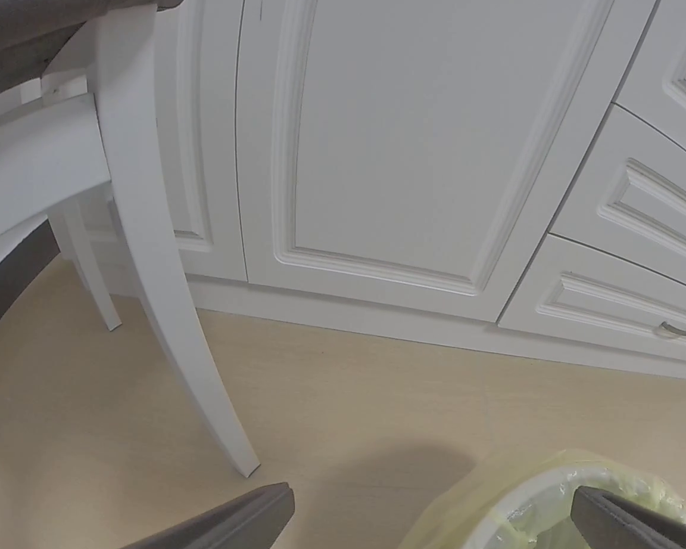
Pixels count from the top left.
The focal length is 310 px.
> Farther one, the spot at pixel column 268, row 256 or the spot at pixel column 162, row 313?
spot at pixel column 268, row 256
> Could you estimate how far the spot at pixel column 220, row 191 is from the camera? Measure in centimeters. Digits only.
40.7
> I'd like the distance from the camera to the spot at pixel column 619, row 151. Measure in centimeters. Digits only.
26.7
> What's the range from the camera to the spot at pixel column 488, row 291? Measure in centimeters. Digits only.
42.6
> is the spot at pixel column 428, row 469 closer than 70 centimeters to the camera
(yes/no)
yes
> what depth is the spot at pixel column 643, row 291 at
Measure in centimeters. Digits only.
35.6
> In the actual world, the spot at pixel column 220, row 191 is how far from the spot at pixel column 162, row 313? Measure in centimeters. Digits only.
27.1
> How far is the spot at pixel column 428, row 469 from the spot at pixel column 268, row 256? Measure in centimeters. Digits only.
36.7
